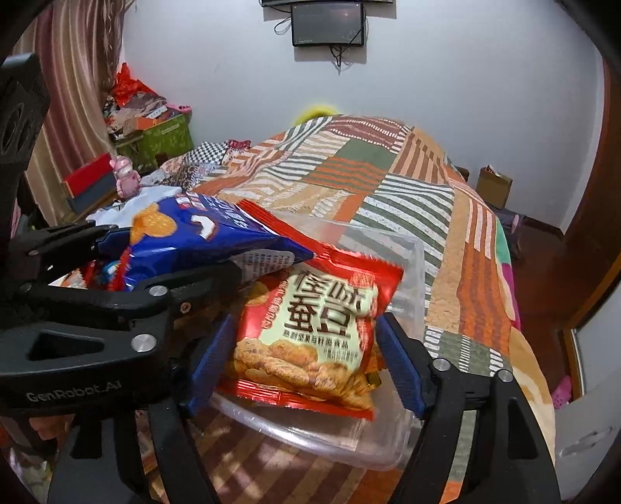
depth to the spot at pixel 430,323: 7.3 inches
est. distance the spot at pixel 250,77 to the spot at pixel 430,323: 63.3 inches
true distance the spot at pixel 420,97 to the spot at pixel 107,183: 66.7 inches
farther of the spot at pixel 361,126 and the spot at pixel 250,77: The spot at pixel 250,77
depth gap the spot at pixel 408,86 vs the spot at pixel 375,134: 19.9 inches
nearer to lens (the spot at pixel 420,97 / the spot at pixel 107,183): The spot at pixel 107,183
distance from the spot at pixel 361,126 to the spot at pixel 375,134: 1.7 inches
